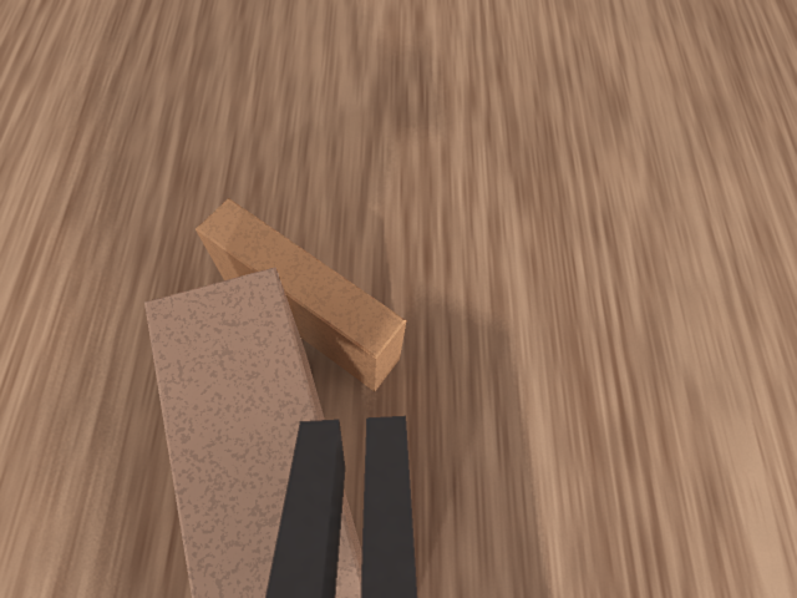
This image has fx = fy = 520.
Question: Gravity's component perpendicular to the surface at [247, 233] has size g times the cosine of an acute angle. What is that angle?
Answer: About 0°

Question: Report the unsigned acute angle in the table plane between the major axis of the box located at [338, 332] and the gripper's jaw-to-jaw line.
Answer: About 39°

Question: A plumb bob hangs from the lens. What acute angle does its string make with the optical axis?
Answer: About 25°

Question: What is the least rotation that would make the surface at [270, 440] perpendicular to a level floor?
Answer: About 90°

